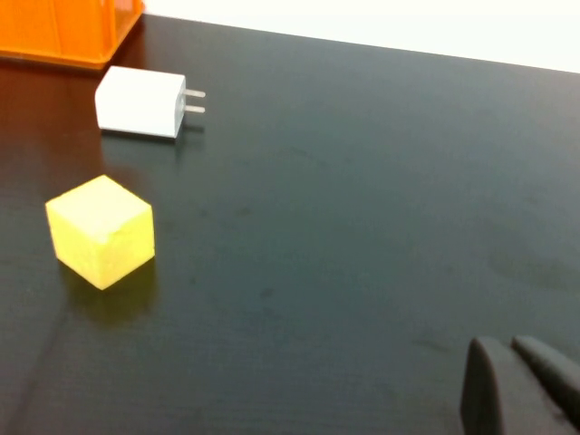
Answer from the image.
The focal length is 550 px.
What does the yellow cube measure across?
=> approximately 56 millimeters
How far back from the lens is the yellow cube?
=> approximately 258 millimeters
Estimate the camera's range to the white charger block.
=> approximately 364 millimeters
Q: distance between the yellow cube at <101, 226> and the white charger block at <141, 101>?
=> approximately 134 millimeters
